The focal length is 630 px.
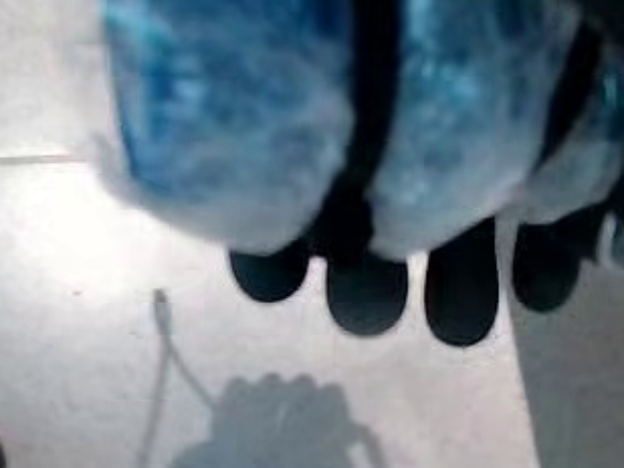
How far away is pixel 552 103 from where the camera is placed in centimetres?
7.8

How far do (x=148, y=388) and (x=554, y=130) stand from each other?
14.81 inches

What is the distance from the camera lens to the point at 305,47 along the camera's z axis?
6.8 cm

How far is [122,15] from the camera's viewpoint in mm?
73

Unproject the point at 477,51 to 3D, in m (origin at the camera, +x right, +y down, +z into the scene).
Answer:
(0.018, -0.020, 0.071)

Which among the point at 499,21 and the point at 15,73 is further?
the point at 15,73

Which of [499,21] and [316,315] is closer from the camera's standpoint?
[499,21]

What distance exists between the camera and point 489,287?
0.129 metres

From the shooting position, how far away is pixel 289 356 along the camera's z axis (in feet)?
1.433

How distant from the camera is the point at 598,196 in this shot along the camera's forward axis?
0.092 m

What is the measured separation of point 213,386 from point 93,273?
0.326ft

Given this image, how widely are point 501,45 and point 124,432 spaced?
0.386 meters

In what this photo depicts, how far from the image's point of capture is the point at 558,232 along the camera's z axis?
106 millimetres

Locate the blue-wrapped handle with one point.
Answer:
[291, 83]

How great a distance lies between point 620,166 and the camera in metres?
0.087

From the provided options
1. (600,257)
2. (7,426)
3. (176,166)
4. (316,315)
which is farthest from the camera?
(316,315)

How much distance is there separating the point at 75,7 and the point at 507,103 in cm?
45.4

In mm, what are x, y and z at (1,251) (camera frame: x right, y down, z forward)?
(-179, 14, 423)
